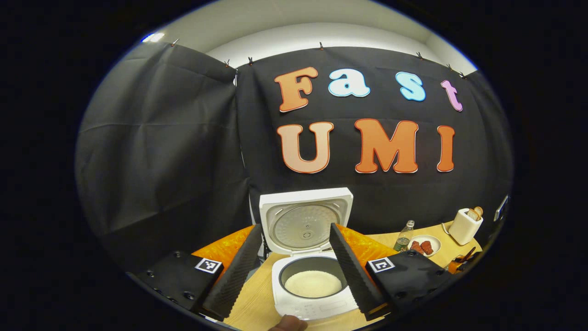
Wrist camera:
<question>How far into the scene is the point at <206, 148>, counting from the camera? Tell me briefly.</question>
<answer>The point at <206, 148> has a depth from the camera of 67.9 centimeters.</answer>
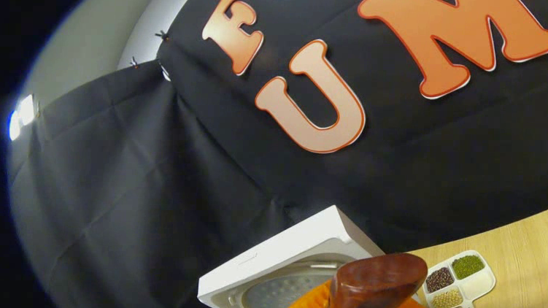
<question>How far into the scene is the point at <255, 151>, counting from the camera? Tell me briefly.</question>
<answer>The point at <255, 151> has a depth from the camera of 86.7 centimeters.</answer>
